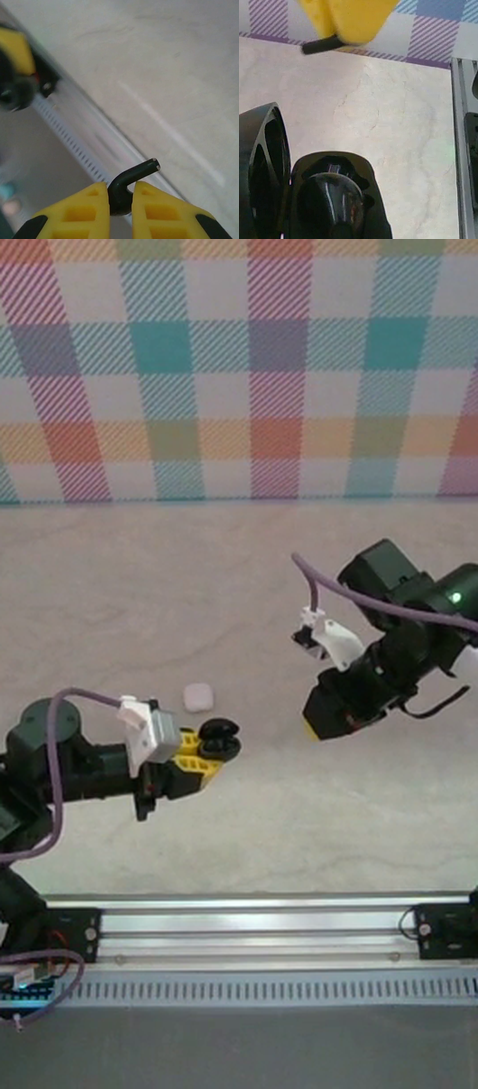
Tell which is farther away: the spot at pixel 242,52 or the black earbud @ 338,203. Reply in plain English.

My answer is the spot at pixel 242,52.

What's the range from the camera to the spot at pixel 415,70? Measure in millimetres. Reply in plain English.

680 mm, roughly.

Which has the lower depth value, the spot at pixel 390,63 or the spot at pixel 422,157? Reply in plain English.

The spot at pixel 422,157 sits closer.

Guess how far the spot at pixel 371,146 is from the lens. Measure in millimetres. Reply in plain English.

Roughly 482 mm.

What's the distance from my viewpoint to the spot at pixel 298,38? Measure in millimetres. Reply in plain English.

The spot at pixel 298,38 sits about 782 mm away.

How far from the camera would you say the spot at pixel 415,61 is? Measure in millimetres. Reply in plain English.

About 765 mm from the camera.

